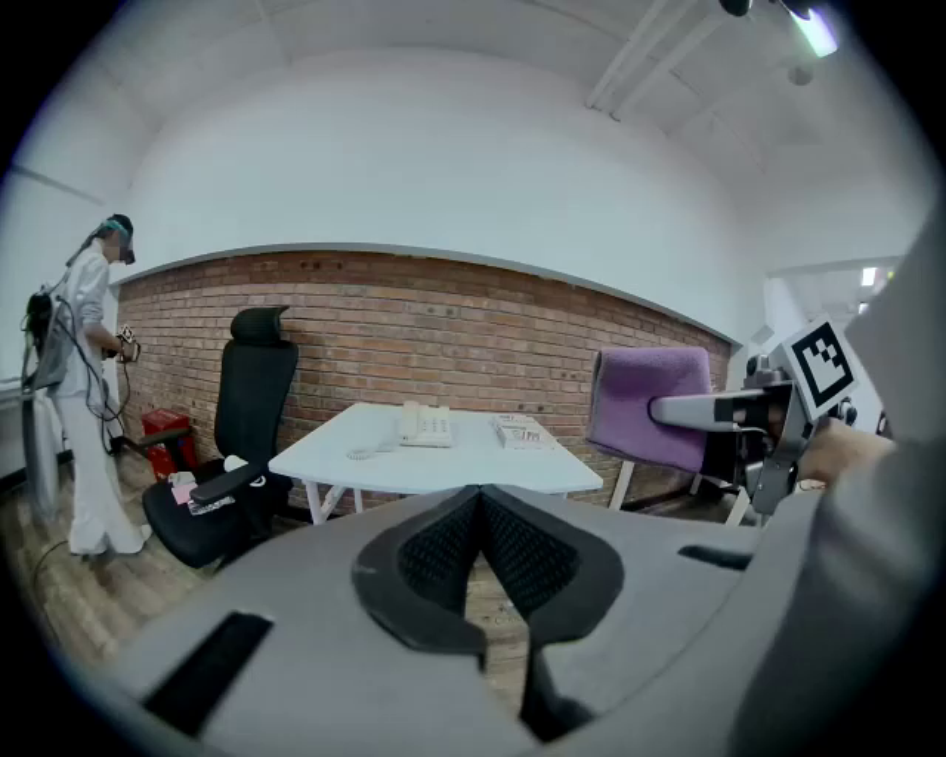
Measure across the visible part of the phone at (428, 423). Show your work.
Physical size ~ 15.7 cm
Endpoints: (399, 423), (450, 423)
Size in pixels = 450 - 399 = 51 px
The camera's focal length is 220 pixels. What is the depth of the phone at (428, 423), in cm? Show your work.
Distance = focal length * physical size / size in pixels = 220 * 15.7 / 51 = 67.7 cm
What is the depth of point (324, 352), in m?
0.92
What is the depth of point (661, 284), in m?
1.00
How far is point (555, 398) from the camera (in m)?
1.11
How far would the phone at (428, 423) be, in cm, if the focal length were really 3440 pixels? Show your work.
Distance = focal length * physical size / size in pixels = 3440 * 15.7 / 51 = 1059.0 cm
